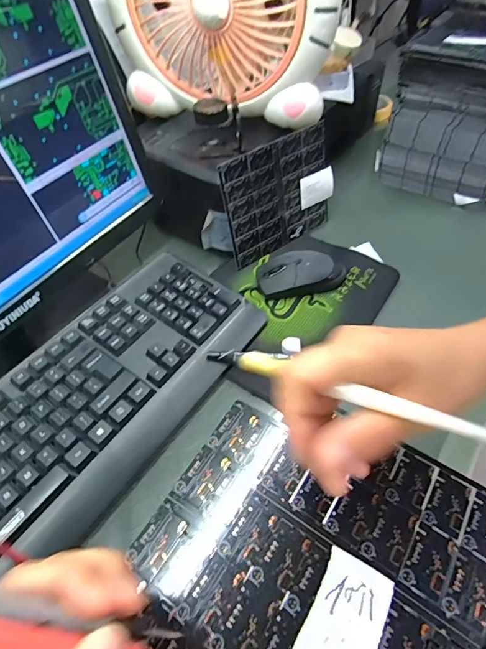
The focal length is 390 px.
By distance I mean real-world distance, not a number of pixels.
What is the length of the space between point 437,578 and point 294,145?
44.1 cm

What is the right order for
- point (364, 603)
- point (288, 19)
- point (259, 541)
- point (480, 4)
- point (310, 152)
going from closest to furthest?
point (364, 603), point (259, 541), point (288, 19), point (310, 152), point (480, 4)

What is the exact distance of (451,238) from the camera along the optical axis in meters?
0.641

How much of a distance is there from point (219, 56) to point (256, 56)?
4.2 cm

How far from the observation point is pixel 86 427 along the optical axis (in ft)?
1.190

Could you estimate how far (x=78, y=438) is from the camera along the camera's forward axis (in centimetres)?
35.6

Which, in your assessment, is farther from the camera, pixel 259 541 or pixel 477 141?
pixel 477 141

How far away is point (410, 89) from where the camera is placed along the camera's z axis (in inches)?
20.71

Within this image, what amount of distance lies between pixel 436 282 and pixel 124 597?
2.306 feet

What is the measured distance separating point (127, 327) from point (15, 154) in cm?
18.5

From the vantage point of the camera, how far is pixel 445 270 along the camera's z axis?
26.98 inches

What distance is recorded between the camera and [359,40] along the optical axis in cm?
64.6

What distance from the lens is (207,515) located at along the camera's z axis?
0.850 ft

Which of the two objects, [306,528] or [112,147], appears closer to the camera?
[306,528]

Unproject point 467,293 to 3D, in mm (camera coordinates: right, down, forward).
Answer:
(402, -57, 683)

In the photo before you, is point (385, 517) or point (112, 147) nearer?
point (385, 517)

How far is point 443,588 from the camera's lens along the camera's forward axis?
0.725 feet

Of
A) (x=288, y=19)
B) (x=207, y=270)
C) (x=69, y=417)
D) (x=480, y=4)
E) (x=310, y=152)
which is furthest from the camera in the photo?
(x=480, y=4)

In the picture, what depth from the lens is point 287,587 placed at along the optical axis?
0.750ft

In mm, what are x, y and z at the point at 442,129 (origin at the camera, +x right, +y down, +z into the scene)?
(284, -279, 539)

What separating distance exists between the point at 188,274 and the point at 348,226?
0.429 metres

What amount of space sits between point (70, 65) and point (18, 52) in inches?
1.81

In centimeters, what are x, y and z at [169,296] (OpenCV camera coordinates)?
(-8.2, -3.3, 44.8)
